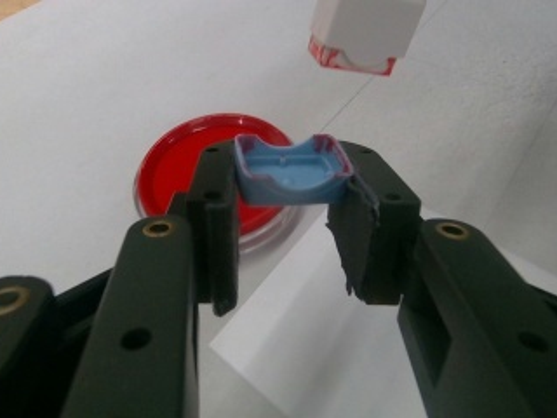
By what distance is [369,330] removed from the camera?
0.477 feet

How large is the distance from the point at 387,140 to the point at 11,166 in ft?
0.69

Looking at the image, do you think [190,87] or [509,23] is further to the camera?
[509,23]

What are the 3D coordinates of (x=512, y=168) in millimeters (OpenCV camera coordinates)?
(113, -20, 187)

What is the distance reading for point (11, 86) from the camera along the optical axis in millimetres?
251

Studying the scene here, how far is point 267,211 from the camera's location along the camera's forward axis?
16.3 cm

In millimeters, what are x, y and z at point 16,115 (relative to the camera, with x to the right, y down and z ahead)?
(-168, -60, 232)

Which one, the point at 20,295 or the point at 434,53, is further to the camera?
the point at 434,53

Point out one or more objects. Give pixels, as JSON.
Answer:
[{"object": "small blue cap", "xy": [291, 171]}, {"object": "red dish", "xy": [181, 180]}]

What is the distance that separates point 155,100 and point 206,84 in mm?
33

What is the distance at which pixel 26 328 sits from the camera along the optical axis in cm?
5.0

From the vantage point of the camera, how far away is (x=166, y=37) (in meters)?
0.27

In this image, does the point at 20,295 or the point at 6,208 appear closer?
the point at 20,295

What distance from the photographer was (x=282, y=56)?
251 millimetres

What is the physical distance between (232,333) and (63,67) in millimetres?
232

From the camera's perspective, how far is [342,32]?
0.320 feet

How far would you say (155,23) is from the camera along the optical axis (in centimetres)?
28.7

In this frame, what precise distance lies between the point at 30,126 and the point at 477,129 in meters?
0.26
